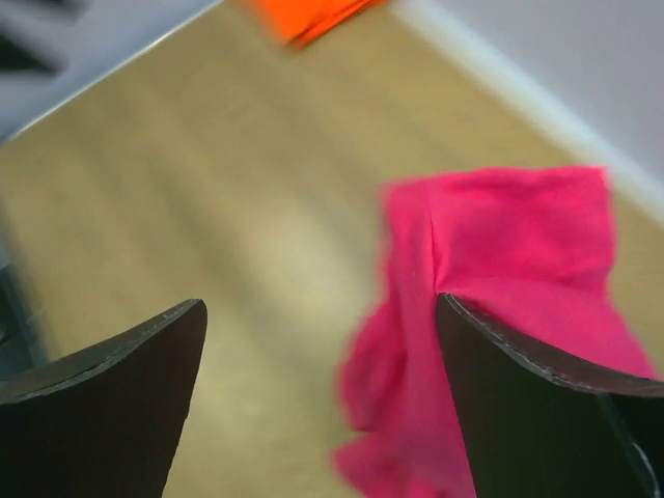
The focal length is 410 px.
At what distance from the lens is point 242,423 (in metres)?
0.462

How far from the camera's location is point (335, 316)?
0.486 meters

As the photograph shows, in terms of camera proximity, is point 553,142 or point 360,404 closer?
point 360,404

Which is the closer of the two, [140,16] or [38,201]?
[38,201]

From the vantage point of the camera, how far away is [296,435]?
1.475 feet

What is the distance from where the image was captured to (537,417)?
0.076m

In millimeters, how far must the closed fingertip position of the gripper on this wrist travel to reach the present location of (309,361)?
343

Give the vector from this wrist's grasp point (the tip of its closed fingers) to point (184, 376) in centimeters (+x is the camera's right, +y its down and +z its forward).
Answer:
(-4.2, 2.0, -2.1)

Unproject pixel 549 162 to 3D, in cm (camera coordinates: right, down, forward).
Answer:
(27.0, -11.2, 51.0)

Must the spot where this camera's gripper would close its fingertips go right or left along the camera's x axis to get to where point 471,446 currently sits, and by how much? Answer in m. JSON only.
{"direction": "right", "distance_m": 0.044}

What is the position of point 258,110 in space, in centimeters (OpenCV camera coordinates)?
(-11.1, -20.9, 60.5)

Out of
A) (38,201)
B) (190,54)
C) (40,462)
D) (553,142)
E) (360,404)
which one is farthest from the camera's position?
(190,54)

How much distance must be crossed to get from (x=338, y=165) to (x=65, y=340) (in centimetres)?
42.5

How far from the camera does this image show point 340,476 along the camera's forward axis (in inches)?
16.91

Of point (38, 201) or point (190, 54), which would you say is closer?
point (38, 201)

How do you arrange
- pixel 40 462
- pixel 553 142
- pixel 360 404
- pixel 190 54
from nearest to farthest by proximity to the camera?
pixel 40 462
pixel 360 404
pixel 553 142
pixel 190 54

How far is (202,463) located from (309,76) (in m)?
0.536

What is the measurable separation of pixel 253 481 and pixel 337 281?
239 millimetres

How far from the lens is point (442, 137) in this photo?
1.786ft

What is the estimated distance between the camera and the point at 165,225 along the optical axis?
56.3cm

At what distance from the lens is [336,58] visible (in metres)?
0.616

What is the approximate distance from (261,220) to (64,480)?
480 millimetres

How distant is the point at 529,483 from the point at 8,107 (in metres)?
0.892

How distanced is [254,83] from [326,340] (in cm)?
40.5

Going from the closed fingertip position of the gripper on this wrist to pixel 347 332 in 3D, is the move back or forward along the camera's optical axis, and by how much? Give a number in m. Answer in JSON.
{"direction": "forward", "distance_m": 0.329}

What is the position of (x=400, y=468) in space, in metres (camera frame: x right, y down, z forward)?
(0.068, 0.220, 0.413)

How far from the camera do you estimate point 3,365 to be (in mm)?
527
